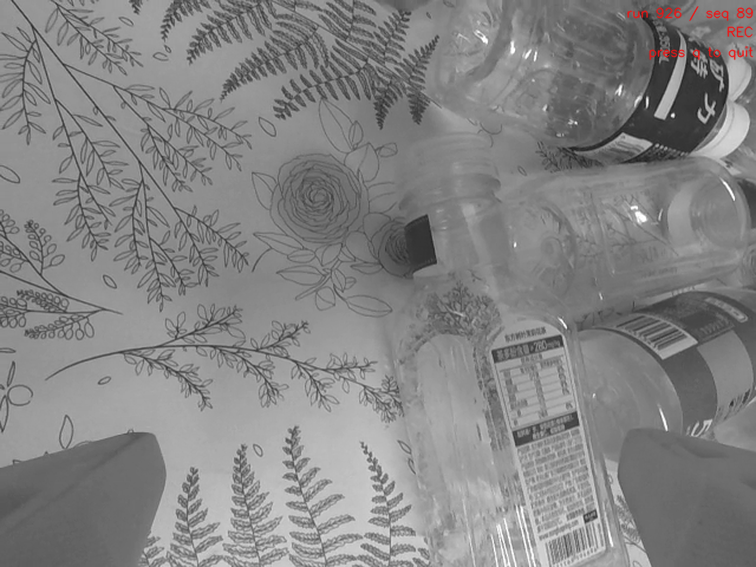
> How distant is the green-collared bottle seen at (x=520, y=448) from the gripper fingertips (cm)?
6.5 cm
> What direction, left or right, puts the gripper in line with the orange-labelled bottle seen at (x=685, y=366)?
right
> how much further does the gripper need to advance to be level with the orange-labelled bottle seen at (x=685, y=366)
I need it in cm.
7.1 cm
